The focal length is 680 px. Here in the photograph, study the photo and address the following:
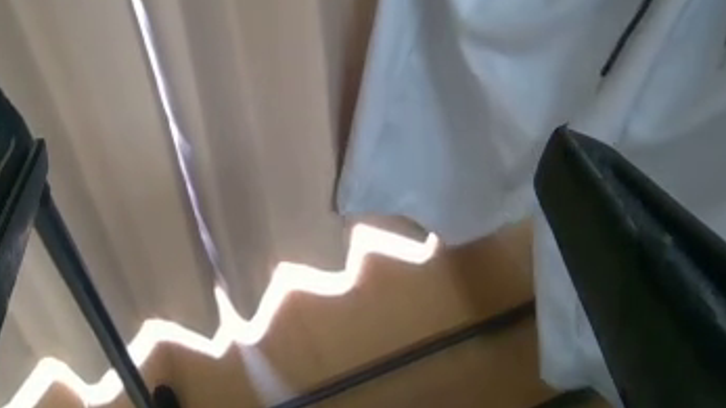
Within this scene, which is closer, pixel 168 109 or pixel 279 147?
pixel 168 109

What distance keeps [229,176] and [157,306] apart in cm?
33.3

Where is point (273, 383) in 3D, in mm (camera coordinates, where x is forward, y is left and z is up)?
(1167, 157, -307)

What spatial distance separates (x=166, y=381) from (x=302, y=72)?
2.010ft

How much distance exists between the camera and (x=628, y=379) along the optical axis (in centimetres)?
13.3

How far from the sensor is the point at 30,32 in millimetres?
690

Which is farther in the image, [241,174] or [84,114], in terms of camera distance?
[241,174]

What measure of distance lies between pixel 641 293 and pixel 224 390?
110.8 cm

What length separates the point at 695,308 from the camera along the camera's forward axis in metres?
0.118

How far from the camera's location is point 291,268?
4.098 ft

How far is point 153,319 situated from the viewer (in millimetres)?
1180

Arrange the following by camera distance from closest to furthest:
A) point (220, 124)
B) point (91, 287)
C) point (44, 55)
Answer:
point (91, 287) → point (44, 55) → point (220, 124)

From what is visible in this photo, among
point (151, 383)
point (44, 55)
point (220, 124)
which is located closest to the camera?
point (44, 55)

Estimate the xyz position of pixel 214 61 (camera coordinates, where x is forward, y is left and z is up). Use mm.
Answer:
(803, 180, 172)

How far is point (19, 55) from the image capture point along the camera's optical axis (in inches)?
27.45

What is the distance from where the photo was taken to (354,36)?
2.865 feet

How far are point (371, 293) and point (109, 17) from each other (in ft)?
2.437

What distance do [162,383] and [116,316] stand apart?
148 mm

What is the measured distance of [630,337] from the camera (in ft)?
0.433

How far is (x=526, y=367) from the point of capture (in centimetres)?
119.6

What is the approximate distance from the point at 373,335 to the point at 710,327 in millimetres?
1130

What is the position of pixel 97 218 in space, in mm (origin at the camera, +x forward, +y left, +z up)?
(948, 386, -22)

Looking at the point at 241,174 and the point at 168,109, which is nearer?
the point at 168,109
